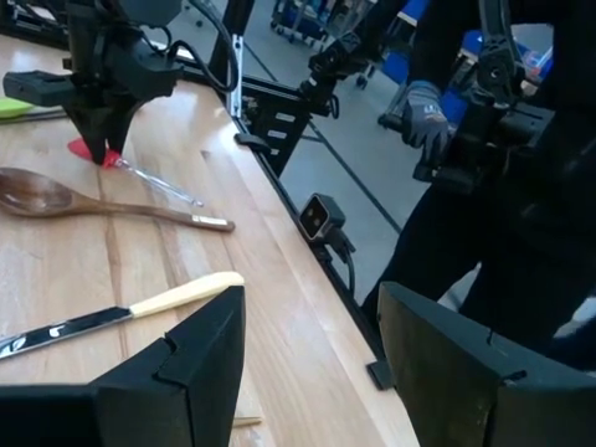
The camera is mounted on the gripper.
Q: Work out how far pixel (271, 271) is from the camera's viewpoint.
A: 16 in
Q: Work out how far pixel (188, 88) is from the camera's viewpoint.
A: 28 in
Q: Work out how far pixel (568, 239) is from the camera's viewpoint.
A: 23 in
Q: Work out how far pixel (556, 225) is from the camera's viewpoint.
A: 23 in
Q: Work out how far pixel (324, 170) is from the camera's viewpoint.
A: 107 in
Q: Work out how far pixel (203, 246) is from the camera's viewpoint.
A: 16 in
